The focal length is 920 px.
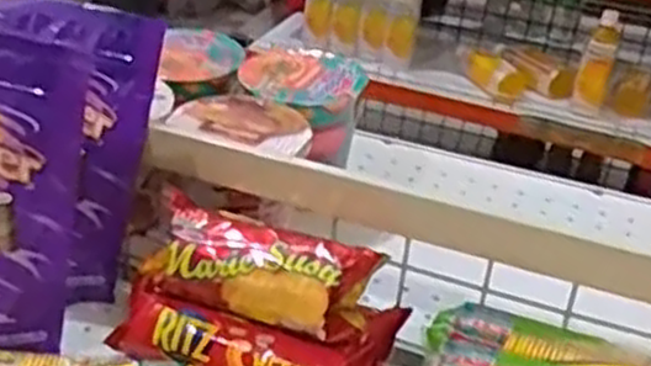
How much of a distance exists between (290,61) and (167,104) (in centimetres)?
13.0

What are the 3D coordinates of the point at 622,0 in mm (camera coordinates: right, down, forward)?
(651, -399, 2049)

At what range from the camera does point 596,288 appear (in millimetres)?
568

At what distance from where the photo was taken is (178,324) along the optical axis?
23.22 inches

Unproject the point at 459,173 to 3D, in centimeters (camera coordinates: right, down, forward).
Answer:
(12.6, -0.9, 86.5)

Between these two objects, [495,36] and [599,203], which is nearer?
[599,203]

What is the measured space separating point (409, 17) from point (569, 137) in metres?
0.40

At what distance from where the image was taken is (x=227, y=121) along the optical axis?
2.328 ft

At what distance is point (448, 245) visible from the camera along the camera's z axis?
604 mm

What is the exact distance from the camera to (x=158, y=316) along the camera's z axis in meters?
0.59

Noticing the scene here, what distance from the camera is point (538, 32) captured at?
2021 millimetres

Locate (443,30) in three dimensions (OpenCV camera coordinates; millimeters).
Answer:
(263, -340, 2073)

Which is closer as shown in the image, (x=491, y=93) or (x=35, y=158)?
(x=35, y=158)

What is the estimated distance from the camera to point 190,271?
0.58 meters

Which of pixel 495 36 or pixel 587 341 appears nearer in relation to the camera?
pixel 587 341

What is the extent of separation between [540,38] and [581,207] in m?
1.25

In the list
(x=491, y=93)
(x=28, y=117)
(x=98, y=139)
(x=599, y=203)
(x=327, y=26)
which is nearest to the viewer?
(x=28, y=117)

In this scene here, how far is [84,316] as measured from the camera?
0.65 metres

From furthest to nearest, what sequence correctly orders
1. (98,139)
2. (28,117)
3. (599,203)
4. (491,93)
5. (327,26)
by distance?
(327,26) → (491,93) → (599,203) → (98,139) → (28,117)

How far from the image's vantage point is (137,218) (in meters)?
0.73

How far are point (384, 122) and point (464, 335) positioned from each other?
2.089 feet

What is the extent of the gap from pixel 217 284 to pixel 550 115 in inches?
50.85

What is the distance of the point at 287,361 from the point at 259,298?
0.04 metres
